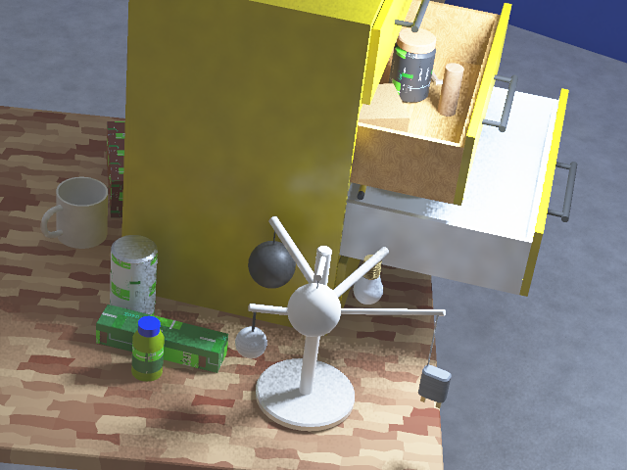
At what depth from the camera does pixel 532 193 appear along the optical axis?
7.291ft

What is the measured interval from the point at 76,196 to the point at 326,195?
1.579ft

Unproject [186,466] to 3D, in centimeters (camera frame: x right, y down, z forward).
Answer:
(-16.7, 30.4, 187.8)

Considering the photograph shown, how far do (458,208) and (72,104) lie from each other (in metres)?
2.365

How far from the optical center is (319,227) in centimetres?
200.7

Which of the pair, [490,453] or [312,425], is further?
[490,453]

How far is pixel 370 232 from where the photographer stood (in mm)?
2014

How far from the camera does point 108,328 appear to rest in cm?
202.7

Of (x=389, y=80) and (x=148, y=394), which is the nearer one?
(x=148, y=394)

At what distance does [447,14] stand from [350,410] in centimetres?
66.2

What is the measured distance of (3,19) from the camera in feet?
15.366

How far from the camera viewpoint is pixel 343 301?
6.974 feet

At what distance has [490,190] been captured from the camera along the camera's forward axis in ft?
7.274

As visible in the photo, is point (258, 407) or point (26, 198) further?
point (26, 198)

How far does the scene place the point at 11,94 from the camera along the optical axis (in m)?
4.317

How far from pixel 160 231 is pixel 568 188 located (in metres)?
0.610

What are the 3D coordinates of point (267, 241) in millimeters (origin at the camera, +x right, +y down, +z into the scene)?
(-63, 9, 1993)
